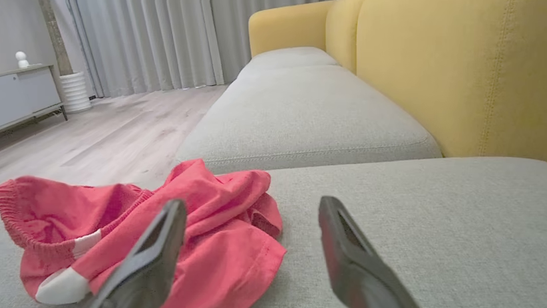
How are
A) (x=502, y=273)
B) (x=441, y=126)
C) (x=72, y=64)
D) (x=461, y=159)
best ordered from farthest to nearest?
(x=72, y=64), (x=441, y=126), (x=461, y=159), (x=502, y=273)

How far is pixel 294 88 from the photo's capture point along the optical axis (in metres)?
1.049

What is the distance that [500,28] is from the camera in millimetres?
541

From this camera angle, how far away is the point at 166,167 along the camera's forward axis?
155.3 centimetres

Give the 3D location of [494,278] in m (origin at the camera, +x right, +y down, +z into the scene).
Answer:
(0.162, 0.091, 0.242)

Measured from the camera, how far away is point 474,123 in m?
0.604

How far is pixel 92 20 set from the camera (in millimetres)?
3626

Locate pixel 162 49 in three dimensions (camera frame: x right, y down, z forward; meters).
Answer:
(-1.253, -1.176, 3.715)

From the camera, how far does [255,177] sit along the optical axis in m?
0.303

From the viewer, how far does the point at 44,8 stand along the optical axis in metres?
2.924

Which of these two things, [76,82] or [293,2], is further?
[293,2]

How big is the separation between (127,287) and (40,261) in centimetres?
20.6

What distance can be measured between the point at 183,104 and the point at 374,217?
2780mm

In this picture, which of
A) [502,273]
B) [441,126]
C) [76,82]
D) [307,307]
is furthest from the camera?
[76,82]

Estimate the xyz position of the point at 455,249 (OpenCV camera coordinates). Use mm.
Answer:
(150, 79, 274)

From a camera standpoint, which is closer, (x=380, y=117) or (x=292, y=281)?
(x=292, y=281)

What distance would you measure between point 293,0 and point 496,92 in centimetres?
331.6

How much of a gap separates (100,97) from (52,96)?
3.886ft

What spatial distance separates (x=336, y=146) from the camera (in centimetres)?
64.3

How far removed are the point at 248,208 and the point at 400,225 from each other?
144 millimetres

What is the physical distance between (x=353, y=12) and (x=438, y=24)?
1.034 metres

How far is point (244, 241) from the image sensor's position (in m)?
0.238

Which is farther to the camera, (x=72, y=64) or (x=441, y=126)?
(x=72, y=64)
